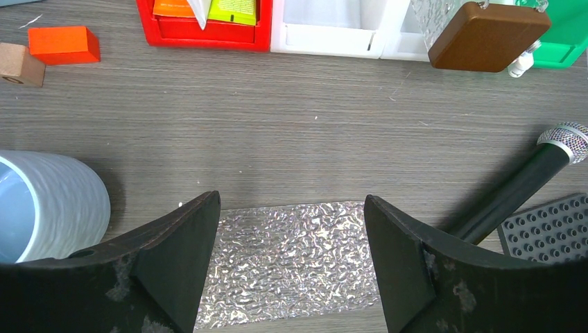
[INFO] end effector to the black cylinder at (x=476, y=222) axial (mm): 80
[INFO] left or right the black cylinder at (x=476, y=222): right
